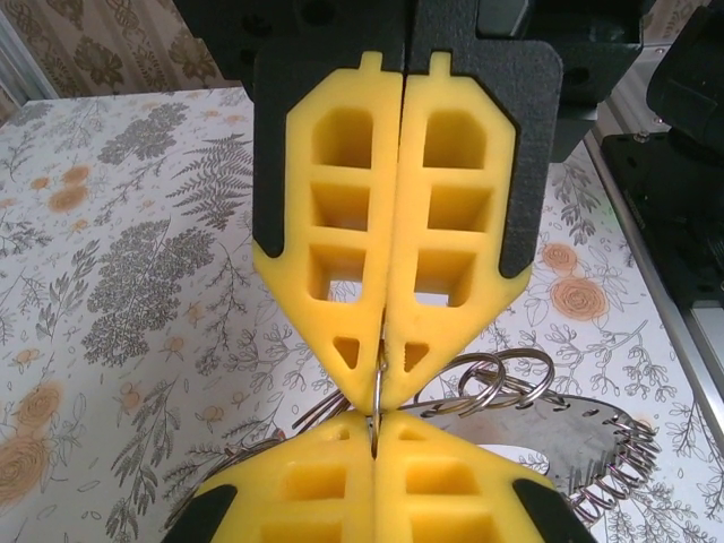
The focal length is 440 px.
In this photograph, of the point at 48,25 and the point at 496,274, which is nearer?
the point at 496,274

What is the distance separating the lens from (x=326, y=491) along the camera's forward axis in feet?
0.240

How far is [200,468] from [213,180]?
0.290 m

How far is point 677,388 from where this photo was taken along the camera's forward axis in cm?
27.5

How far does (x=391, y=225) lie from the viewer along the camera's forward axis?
7.9 centimetres

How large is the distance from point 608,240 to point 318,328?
346 mm

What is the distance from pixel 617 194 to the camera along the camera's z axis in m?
0.390

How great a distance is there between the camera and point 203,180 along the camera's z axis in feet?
1.497

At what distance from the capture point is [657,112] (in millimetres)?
310

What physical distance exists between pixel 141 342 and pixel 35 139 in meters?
0.384

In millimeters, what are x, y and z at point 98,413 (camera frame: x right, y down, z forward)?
(-183, 97, 299)

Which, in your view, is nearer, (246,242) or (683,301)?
(683,301)

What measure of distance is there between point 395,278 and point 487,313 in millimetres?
18

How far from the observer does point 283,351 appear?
31.8cm

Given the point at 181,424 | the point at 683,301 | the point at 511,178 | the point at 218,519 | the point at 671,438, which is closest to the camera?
the point at 218,519

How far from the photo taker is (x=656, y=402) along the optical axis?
0.271 metres

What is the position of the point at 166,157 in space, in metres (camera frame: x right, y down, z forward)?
(-0.222, -0.128, 0.490)
